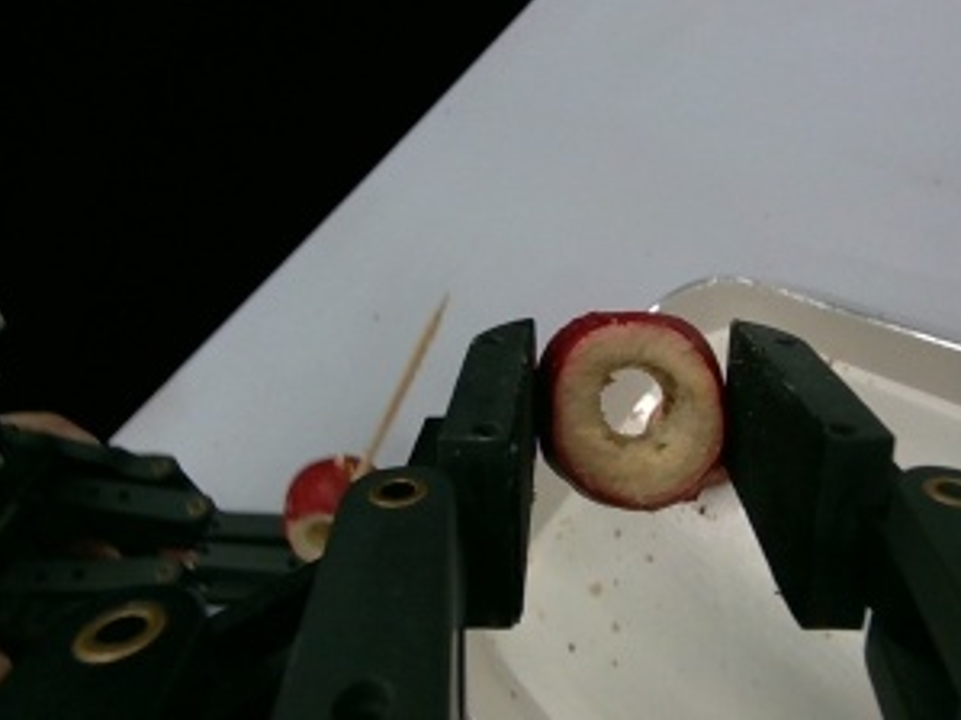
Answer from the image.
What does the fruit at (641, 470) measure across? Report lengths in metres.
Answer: About 0.021 m, judging by the image.
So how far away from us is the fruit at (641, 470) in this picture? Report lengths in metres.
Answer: Approximately 0.081 m.
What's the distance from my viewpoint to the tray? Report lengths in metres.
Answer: Somewhere near 0.186 m.
